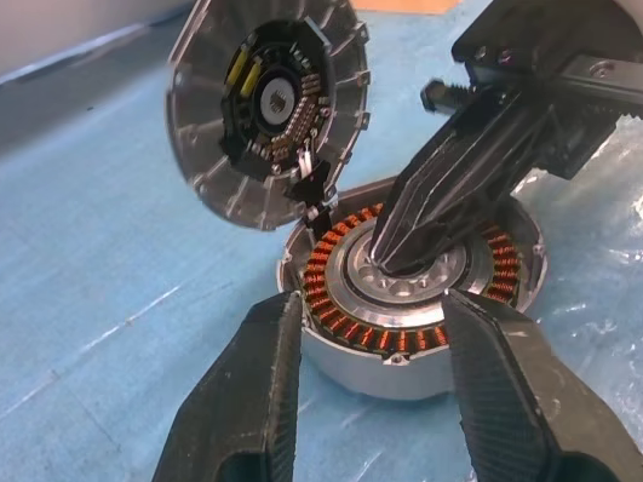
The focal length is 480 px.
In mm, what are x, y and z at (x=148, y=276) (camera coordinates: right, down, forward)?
(-88, 19, 242)

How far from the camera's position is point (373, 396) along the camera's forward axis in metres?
0.165

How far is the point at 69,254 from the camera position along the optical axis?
27.4 cm

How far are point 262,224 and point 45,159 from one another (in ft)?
0.952

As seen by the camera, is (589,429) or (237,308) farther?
(237,308)

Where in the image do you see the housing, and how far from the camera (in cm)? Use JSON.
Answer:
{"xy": [367, 361], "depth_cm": 14.4}

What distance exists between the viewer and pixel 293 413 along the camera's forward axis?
78 millimetres

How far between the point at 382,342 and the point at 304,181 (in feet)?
0.230

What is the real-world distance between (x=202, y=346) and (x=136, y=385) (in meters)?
0.031

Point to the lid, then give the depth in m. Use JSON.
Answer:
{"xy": [264, 97], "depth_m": 0.168}

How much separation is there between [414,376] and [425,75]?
25.7cm

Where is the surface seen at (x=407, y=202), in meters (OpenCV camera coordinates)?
(0.030, -0.013, 0.165)

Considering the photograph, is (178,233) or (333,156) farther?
(178,233)

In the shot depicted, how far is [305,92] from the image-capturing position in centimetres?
18.1

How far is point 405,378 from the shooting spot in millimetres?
145

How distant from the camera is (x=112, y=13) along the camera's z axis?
580mm

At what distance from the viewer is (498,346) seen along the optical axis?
0.246 feet

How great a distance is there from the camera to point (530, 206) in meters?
0.219

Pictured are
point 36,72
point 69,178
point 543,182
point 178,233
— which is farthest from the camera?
point 36,72
